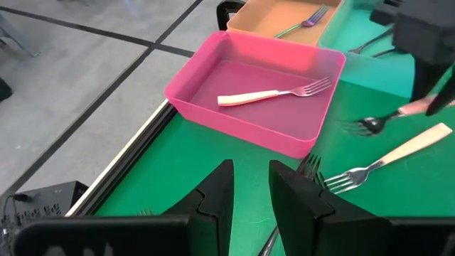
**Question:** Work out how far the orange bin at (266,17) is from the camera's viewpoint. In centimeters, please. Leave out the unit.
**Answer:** 58

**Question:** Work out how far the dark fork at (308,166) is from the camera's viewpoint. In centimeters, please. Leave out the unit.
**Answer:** 34

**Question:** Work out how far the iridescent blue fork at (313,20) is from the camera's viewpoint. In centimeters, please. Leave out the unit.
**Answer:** 53

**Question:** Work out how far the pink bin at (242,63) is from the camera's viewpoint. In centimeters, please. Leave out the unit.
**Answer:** 49

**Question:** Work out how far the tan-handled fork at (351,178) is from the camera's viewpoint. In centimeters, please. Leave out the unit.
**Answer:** 32

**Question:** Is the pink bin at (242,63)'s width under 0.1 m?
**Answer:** Nope.

